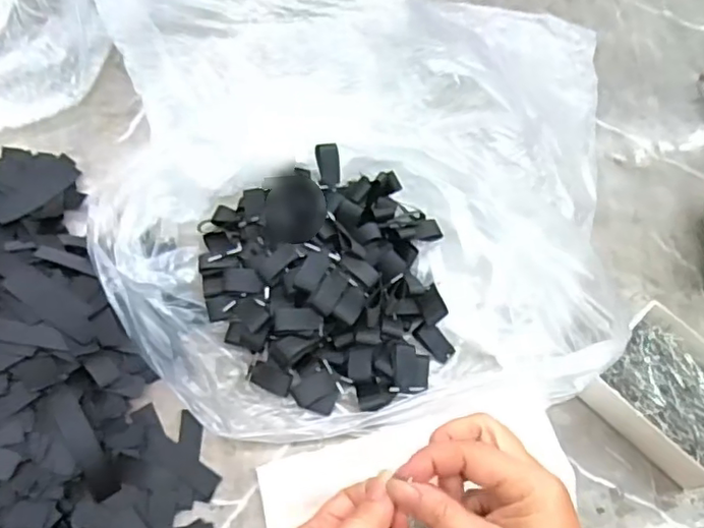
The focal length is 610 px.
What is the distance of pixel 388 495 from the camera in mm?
310

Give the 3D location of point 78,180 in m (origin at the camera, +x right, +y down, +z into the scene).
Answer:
(-0.215, -0.065, 0.485)

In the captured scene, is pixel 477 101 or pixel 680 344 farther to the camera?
pixel 477 101

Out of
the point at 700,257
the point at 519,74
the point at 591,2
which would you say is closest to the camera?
the point at 700,257

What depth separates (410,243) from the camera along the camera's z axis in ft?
1.50

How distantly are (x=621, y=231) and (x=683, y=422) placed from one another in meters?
0.17

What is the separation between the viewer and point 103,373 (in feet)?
1.27

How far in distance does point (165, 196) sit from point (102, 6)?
0.570 ft

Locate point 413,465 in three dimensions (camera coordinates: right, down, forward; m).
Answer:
(0.031, 0.103, 0.304)

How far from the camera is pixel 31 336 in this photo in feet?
1.22

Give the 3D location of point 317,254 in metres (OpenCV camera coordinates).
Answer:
(-0.023, -0.006, 0.412)

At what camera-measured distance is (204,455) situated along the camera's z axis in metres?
0.40

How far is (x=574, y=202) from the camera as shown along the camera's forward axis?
486mm

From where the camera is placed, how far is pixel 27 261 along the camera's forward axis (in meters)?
0.41

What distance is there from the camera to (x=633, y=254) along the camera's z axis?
0.49 meters

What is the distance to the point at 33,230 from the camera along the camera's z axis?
1.462ft

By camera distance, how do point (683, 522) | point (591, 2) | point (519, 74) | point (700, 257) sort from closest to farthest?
1. point (683, 522)
2. point (700, 257)
3. point (519, 74)
4. point (591, 2)

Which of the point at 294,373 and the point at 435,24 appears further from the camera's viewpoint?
the point at 435,24

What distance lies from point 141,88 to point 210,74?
0.260 feet

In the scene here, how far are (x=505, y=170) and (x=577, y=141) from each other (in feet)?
0.28

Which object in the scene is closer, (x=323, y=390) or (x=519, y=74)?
(x=323, y=390)

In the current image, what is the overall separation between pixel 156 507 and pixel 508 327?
264 millimetres

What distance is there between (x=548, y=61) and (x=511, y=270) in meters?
0.24
